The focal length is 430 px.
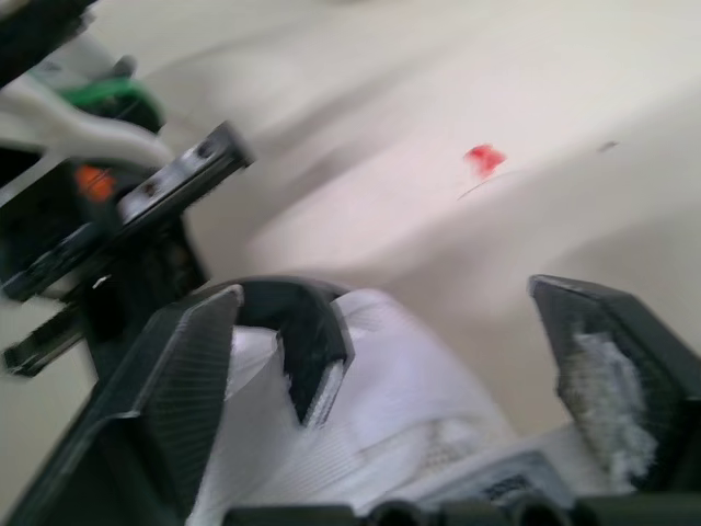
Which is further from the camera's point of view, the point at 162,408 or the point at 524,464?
the point at 524,464

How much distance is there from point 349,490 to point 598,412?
0.170 feet

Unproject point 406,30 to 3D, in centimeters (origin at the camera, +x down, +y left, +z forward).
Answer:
(-10.1, -2.4, 18.4)

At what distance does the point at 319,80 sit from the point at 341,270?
9.5 cm

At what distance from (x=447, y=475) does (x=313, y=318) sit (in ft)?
0.170

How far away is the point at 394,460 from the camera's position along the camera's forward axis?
91 mm

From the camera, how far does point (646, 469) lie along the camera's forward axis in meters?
0.065

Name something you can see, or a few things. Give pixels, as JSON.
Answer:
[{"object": "white strap", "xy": [383, 396]}]

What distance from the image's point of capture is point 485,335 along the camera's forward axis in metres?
0.121

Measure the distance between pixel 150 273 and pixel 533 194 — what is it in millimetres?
122

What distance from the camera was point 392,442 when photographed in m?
0.095

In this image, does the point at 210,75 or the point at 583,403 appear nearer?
the point at 583,403

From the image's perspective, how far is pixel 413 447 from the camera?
0.092m

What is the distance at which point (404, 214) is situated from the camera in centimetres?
14.9

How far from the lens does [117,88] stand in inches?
5.68

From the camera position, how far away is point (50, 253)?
0.121m

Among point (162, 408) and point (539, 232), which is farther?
point (539, 232)

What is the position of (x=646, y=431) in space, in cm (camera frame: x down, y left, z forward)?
(2.5, -4.5, 6.4)
